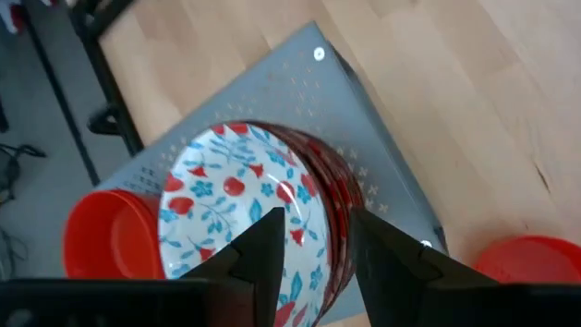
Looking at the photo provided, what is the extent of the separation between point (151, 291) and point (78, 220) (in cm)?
33.2

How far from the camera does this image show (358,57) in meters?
0.375

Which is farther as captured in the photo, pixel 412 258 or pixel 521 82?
pixel 521 82

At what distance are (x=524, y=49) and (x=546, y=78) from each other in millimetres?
37

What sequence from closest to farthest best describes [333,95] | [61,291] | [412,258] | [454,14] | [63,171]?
1. [61,291]
2. [412,258]
3. [333,95]
4. [454,14]
5. [63,171]

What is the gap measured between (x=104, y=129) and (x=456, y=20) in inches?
22.98

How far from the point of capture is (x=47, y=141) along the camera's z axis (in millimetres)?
1669

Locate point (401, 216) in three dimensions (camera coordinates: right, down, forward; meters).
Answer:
(0.086, 0.041, 0.229)

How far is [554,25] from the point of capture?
0.968 feet

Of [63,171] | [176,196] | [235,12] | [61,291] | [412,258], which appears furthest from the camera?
[63,171]

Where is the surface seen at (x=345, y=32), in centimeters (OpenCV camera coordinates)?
(7.1, -16.8, 38.4)

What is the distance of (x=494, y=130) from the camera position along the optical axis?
1.015 ft

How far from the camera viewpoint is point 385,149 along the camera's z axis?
235mm

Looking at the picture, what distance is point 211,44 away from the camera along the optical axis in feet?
1.525

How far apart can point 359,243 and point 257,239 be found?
35 mm

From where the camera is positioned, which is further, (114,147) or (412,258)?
(114,147)

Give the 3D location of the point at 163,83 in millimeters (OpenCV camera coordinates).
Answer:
(-212, -134, 501)

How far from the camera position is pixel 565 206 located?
0.922 ft

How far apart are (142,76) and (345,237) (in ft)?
1.629

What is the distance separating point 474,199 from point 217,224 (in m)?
0.269

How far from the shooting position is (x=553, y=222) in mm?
284

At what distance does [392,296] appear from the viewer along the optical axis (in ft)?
0.235

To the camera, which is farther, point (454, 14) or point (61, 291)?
point (454, 14)
